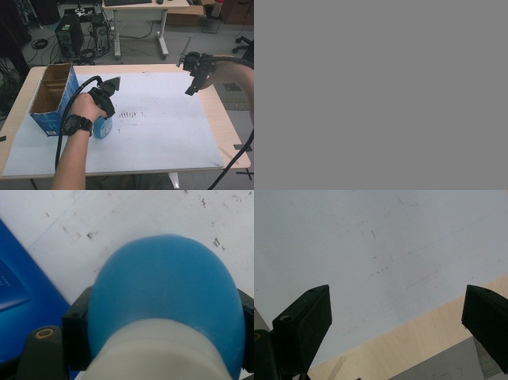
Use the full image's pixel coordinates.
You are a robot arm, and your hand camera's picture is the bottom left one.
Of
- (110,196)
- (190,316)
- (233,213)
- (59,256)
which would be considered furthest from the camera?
(59,256)

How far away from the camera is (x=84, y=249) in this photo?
0.741ft

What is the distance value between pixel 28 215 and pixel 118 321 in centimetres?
22.3

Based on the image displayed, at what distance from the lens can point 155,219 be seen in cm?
19.9

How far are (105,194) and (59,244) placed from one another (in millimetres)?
82

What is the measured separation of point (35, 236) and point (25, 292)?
77mm

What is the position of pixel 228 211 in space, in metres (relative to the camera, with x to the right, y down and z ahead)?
(0.105, -0.076, 0.180)

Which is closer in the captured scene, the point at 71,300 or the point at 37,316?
the point at 37,316

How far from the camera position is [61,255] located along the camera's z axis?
235 mm

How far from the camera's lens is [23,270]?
21.9cm

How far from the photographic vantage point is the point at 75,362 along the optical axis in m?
0.078

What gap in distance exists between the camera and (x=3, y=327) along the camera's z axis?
0.162 meters

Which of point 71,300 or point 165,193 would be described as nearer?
point 165,193

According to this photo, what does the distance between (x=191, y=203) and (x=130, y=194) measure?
67 millimetres

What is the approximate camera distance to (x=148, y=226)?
0.666 feet

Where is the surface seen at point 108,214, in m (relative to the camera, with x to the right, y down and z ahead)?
(-0.021, -0.081, 0.210)

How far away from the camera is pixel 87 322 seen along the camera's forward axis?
0.078 m

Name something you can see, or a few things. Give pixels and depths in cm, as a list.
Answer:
- rounded blue-and-white plastic bottle (166, 309): 6.6 cm
